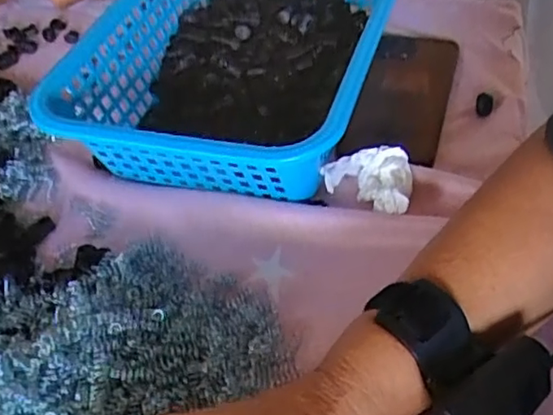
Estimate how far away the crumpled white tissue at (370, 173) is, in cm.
42.0
